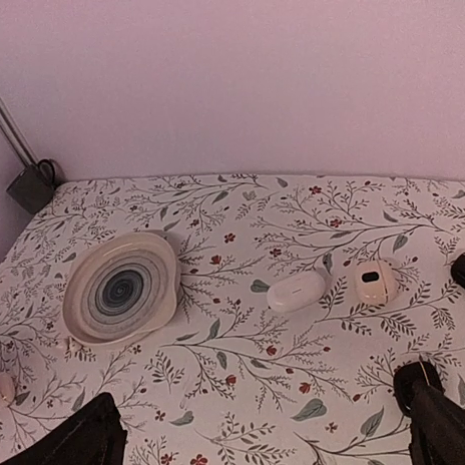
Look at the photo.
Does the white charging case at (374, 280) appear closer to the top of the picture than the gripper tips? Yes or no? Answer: Yes
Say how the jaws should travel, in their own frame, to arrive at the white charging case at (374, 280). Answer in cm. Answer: 12.2 to the right, then 10.3 down, then 23.8 forward
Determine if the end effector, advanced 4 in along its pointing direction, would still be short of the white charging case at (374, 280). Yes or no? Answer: Yes
